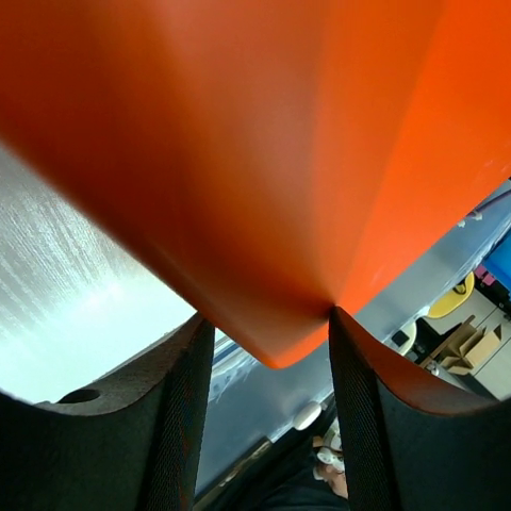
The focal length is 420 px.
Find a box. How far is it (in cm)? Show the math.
Location: (471, 345)
Opposite edges: (446, 368), (485, 330)
Span in pixels = √((485 − 446)² + (368 − 330)²) = 54 px
Real span ≈ 33.1 cm
Distance from the camera = focal length × real span ÷ span in pixels = 420 × 33.1 ÷ 54 = 257.4 cm
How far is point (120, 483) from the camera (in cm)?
5.9
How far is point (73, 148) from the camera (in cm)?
6.7
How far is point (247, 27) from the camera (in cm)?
7.0
